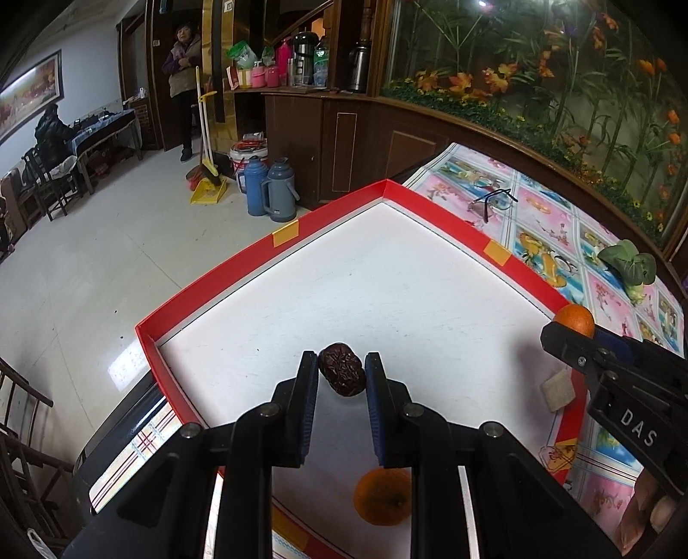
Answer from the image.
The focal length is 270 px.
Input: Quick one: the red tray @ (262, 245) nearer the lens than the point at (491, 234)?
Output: yes
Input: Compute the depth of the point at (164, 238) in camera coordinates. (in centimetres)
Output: 137.9 centimetres
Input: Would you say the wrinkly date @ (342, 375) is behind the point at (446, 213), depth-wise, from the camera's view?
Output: no
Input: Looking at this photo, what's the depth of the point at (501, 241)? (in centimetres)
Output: 28.1 centimetres
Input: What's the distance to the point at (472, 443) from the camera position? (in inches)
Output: 2.4 inches
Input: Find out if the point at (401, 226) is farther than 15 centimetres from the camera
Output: yes
